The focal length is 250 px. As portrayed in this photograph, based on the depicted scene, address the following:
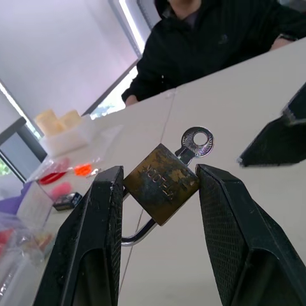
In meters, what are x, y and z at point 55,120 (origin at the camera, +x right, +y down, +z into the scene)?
(-0.246, -0.082, 0.622)

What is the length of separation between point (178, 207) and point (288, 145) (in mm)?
46

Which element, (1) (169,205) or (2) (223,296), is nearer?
(2) (223,296)

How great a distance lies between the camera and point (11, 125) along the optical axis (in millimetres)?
814

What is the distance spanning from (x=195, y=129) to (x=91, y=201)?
0.197 feet

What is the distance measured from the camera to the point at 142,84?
998 mm

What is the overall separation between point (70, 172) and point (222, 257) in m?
0.484

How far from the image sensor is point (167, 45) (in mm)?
933

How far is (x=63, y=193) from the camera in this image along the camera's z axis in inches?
17.04

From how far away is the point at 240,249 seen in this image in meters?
0.063

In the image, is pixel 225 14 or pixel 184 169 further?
pixel 225 14

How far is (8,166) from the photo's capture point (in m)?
0.867

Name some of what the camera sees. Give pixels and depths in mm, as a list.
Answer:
- brass padlock (162,182): 100 mm
- thin shackle (138,235): 109 mm
- small silvery key (197,141): 112 mm

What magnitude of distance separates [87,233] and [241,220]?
3.9 cm

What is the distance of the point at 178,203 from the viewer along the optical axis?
3.90 inches

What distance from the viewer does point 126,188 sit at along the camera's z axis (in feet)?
0.330

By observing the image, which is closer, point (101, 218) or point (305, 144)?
point (101, 218)

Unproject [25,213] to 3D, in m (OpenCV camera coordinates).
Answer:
(-0.179, 0.085, 0.339)
